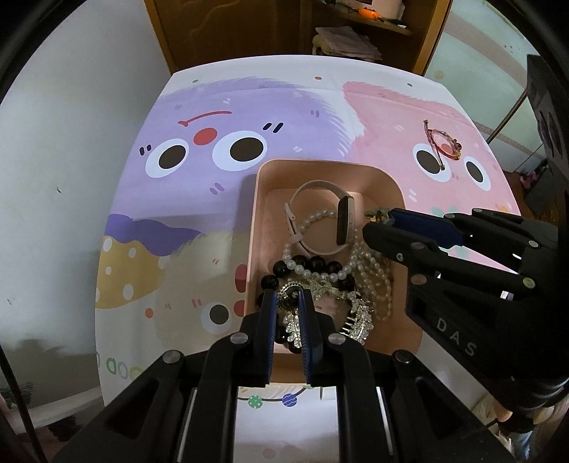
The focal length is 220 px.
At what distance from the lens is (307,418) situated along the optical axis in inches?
5.86

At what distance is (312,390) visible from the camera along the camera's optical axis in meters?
0.159

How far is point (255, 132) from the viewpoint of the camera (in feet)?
0.839

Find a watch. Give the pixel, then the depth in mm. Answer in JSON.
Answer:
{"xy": [331, 221], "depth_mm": 209}

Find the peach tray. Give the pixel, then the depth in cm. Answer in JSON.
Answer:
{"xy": [399, 332], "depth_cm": 15.5}

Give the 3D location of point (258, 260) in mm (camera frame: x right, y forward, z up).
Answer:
(-21, 186, -16)

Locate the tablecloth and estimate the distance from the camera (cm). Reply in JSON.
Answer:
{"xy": [285, 107], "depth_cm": 27.3}

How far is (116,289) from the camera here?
19.0cm

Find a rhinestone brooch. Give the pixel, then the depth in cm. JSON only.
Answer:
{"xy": [289, 293], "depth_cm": 17.3}

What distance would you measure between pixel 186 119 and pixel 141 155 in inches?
3.41

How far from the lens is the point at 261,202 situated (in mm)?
193

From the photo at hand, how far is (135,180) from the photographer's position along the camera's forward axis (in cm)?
23.7

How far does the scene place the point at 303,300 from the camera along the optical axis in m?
0.112

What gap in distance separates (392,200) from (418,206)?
0.067 meters

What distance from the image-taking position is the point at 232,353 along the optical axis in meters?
0.072

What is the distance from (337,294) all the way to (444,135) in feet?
1.111

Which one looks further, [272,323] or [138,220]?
[138,220]

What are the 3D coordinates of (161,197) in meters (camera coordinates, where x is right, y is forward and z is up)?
(-0.143, 0.226, 0.052)

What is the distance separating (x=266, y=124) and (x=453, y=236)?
0.827 feet

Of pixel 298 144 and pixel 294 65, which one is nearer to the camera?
pixel 298 144

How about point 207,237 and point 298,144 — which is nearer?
point 207,237
